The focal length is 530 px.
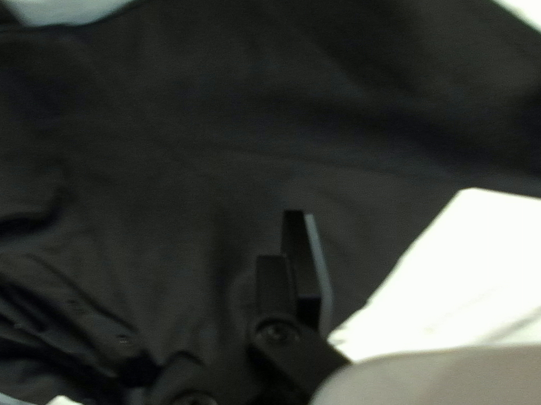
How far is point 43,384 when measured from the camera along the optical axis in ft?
1.322

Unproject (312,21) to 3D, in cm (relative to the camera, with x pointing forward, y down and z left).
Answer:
(21.6, -7.1, -1.6)

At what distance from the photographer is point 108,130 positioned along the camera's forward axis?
0.840 feet

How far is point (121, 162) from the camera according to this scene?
10.58 inches

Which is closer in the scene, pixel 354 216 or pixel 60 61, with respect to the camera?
pixel 60 61

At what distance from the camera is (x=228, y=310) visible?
0.353 m

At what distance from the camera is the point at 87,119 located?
25.1 centimetres

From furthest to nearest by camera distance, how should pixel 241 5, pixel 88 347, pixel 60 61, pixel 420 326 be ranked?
pixel 88 347
pixel 420 326
pixel 60 61
pixel 241 5

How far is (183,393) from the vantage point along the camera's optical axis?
91mm

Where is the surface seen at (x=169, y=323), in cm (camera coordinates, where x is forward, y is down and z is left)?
(37.2, 8.7, 7.2)

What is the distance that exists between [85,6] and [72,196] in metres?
0.114

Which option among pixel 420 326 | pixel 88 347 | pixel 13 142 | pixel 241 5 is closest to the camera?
pixel 241 5

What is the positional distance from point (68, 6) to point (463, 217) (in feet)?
0.692

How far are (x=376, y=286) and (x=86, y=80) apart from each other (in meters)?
0.199

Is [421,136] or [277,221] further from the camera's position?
[277,221]

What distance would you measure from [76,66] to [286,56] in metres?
0.093

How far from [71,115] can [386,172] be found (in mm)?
154

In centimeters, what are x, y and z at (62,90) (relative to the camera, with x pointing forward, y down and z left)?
(24.2, -5.1, 9.6)

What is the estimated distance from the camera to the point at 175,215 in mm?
296

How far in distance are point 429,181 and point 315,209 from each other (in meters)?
0.059

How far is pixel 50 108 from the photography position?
24.9 centimetres

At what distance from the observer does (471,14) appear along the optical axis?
0.686 feet

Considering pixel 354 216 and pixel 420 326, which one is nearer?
pixel 354 216
